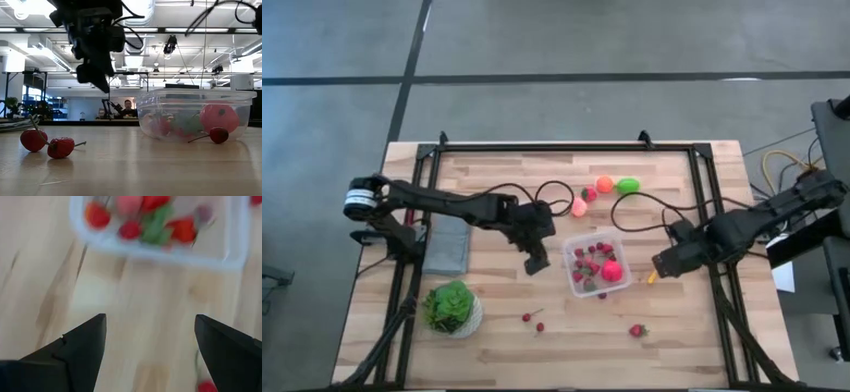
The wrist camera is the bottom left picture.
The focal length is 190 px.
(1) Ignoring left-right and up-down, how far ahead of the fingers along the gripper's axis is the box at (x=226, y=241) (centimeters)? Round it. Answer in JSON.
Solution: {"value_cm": 18}
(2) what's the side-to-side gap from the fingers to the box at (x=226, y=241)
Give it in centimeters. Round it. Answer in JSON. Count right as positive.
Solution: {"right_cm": 12}
